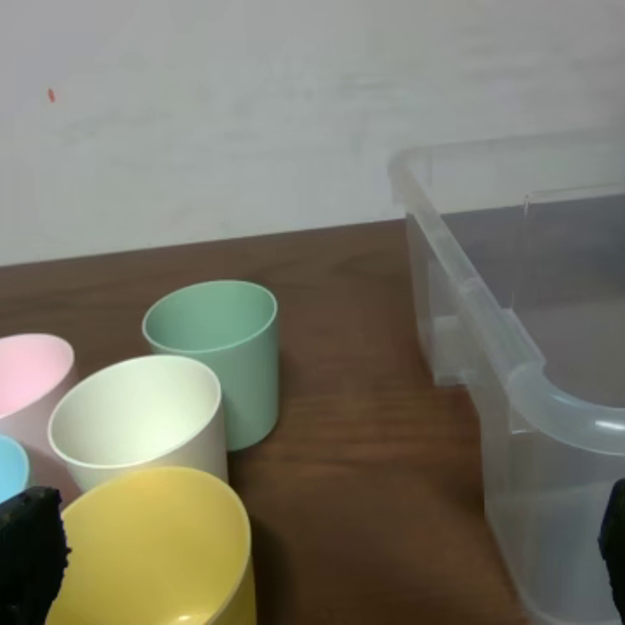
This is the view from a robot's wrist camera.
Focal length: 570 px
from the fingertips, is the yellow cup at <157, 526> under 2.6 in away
No.
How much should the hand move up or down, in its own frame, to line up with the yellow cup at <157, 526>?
Down 4.1 in.
